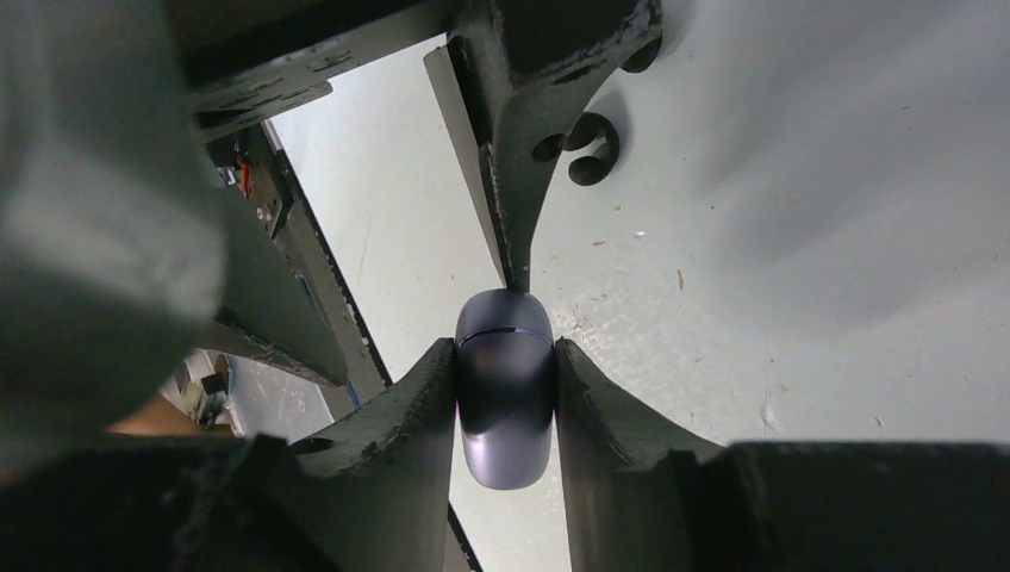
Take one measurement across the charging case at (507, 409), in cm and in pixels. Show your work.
Actual size ≈ 5.7 cm
Edge pixels: (502, 288), (511, 488)
Size in the image = sqrt((511 - 502)^2 + (488 - 288)^2) = 200 px
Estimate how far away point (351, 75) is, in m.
0.31
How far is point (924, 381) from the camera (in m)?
0.14
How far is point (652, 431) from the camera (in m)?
0.08
